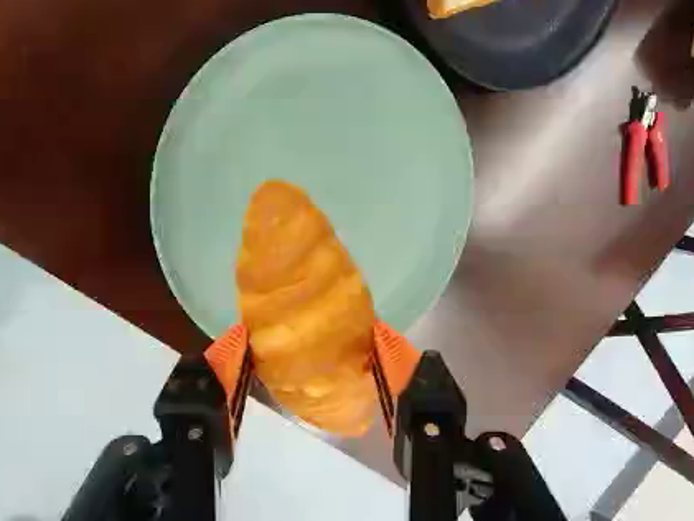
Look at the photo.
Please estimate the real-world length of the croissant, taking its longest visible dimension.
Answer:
0.115 metres.
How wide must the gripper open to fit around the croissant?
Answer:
roughly 0.058 metres
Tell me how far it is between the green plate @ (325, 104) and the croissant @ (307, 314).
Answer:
Best guess: 0.177 metres.
